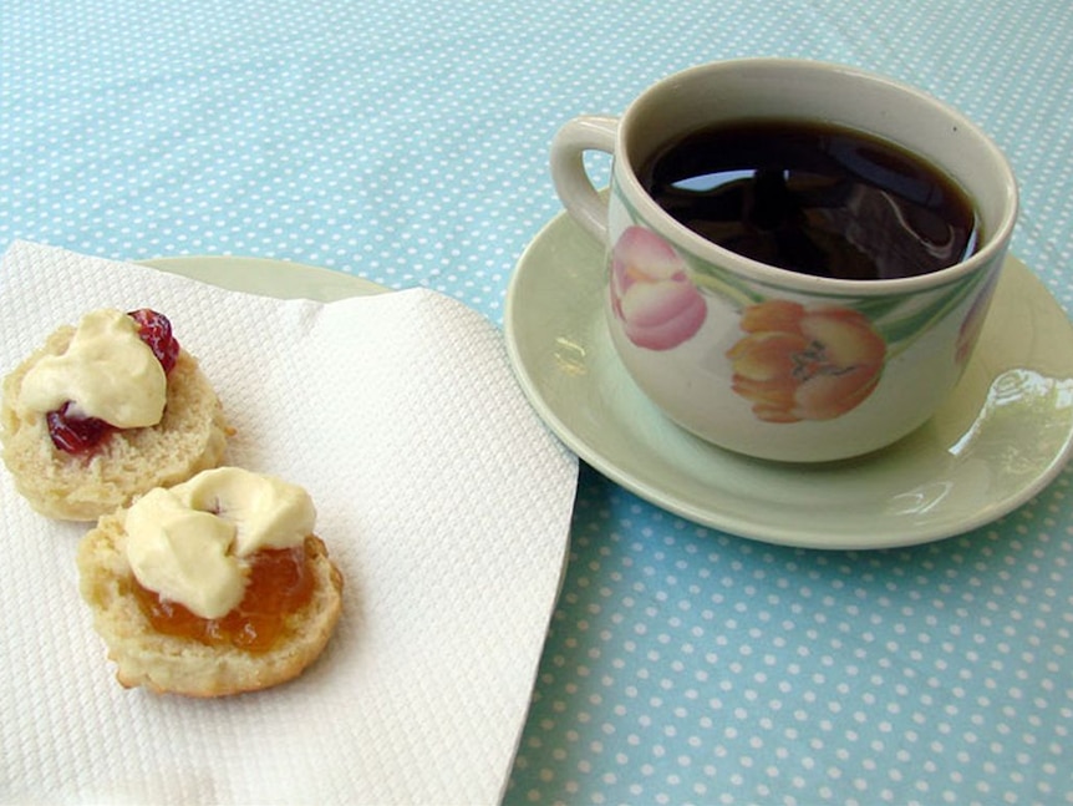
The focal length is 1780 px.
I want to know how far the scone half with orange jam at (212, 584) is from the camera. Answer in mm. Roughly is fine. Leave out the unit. 366
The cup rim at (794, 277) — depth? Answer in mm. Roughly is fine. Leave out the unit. 371
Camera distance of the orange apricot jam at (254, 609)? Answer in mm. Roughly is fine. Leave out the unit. 373
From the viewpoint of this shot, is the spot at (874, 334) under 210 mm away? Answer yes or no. no
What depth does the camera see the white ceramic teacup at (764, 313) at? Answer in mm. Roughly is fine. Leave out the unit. 380
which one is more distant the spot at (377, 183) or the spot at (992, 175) spot at (377, 183)
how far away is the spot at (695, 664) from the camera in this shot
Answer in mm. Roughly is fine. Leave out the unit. 388
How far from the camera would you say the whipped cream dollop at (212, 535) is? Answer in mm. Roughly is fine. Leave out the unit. 371
